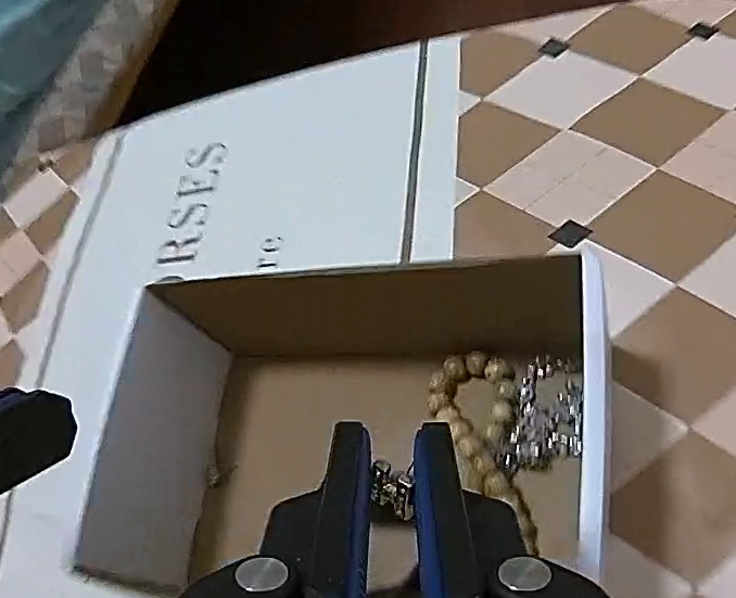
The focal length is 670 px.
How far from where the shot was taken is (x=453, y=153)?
1.084 feet

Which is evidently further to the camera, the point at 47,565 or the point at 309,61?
the point at 309,61

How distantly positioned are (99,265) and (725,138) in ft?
1.184

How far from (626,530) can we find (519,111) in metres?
0.210

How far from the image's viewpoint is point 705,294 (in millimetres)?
246

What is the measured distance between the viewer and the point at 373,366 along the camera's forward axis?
288 millimetres

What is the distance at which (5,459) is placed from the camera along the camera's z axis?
0.141m

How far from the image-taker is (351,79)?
388 mm

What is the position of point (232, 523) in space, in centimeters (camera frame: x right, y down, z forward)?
(-5.9, 9.9, 27.9)

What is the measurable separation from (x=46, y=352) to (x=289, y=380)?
18.1 cm

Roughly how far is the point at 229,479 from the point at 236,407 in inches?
1.35

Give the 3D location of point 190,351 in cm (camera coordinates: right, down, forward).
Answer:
(-7.8, 2.3, 28.9)

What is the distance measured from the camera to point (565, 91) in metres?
0.322

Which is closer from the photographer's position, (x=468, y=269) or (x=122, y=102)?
(x=468, y=269)

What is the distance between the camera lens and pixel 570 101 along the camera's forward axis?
1.042 feet

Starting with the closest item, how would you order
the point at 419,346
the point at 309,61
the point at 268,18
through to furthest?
the point at 419,346
the point at 309,61
the point at 268,18

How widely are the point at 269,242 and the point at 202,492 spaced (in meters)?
0.134

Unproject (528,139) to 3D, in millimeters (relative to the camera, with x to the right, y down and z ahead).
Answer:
(79, -78, 316)

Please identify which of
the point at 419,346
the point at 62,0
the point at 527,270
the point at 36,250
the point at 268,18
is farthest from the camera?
the point at 268,18

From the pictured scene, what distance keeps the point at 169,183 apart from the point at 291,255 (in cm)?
12.0

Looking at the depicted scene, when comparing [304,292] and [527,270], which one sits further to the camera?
[304,292]

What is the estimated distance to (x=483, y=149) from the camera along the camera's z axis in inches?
12.77

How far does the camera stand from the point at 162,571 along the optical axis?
10.17 inches
